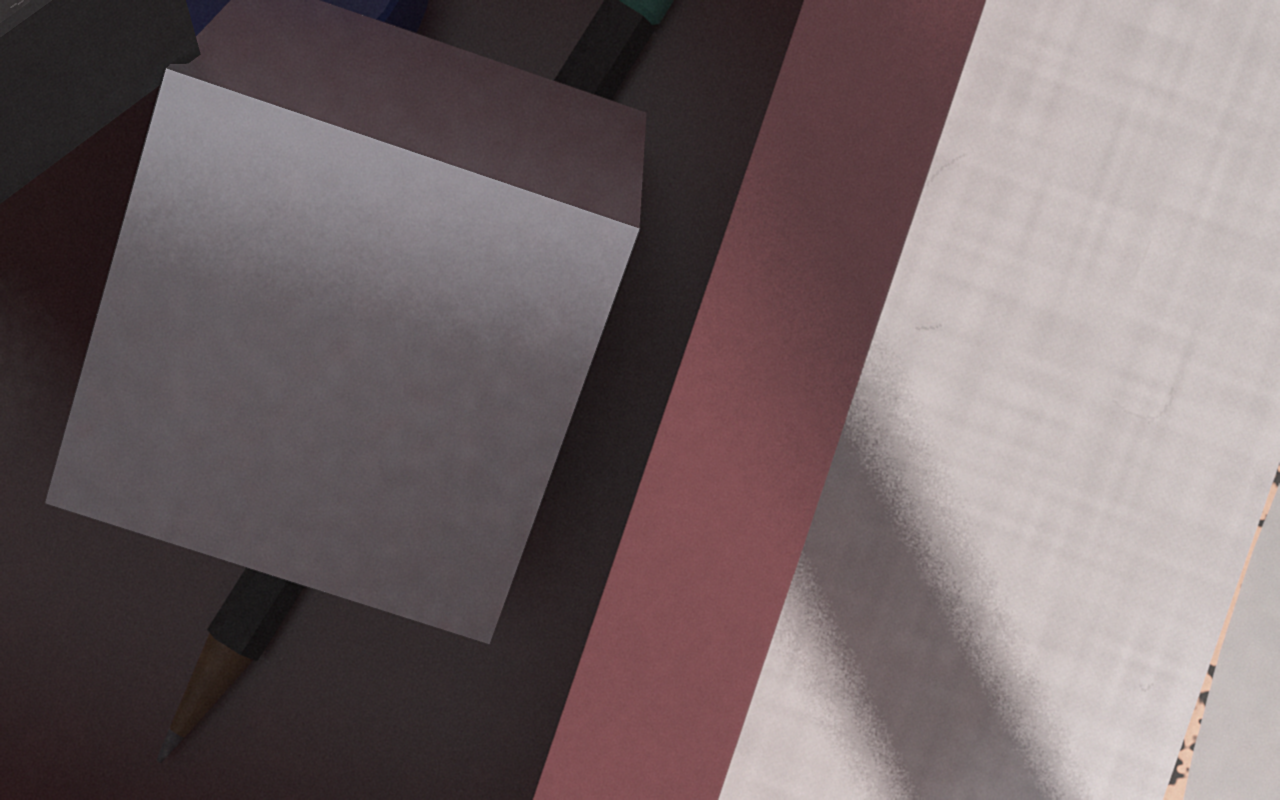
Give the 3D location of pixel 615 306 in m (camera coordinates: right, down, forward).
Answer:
(-0.003, -0.013, 0.318)

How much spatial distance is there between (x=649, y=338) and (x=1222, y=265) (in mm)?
79

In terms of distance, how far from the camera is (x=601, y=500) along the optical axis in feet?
1.038

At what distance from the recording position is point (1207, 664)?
12.52 inches

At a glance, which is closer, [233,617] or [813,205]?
[813,205]

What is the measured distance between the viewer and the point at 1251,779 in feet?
0.445

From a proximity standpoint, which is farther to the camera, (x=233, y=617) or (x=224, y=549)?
(x=233, y=617)

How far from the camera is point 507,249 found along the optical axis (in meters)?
0.250

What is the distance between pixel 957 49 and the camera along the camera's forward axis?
151 mm

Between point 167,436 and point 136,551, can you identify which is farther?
point 136,551

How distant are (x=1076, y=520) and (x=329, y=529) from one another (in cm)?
11.0

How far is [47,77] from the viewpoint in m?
0.231

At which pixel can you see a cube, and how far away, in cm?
(352, 309), 25.3 cm

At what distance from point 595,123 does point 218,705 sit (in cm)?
9.6

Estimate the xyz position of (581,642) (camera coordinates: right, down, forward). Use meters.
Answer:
(-0.008, 0.033, 0.315)

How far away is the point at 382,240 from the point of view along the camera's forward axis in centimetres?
25.0

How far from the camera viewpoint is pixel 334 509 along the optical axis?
0.261 metres

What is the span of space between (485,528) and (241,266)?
0.130 ft
